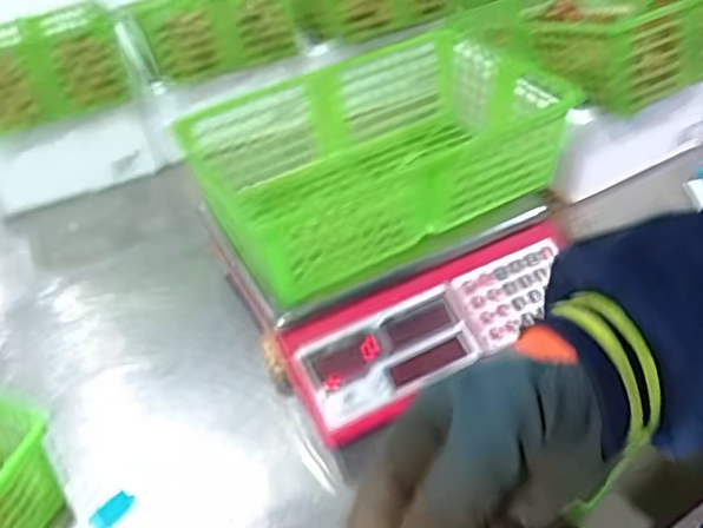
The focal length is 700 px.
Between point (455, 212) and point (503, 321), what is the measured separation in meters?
0.111

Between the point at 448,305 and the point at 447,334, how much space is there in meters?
0.028

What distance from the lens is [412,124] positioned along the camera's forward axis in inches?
31.19

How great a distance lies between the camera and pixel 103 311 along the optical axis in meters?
0.798

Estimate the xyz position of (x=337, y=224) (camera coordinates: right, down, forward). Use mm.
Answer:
(-13, -39, 689)

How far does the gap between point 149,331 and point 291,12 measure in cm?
44.1

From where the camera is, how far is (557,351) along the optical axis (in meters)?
0.312

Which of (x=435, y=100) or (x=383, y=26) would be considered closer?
(x=435, y=100)

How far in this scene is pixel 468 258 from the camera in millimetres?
674

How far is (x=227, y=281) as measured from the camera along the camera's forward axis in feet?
2.538

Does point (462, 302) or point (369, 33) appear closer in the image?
point (462, 302)

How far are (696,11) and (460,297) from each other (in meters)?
0.382

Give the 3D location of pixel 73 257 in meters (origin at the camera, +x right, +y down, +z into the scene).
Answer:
(-0.346, -0.008, 0.876)

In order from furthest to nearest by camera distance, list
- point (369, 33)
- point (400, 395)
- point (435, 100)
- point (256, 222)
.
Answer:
point (369, 33), point (435, 100), point (256, 222), point (400, 395)

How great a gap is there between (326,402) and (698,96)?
1.947ft

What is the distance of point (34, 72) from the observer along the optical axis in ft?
2.651

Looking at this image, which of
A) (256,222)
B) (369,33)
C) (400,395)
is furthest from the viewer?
(369,33)

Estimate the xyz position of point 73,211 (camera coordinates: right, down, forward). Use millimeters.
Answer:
(-371, -70, 939)

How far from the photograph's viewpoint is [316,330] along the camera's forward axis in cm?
62.7

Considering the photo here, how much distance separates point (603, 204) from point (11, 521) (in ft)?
2.337

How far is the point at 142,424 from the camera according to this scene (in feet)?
2.290

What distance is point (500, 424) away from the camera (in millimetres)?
295

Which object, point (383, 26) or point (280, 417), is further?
point (383, 26)
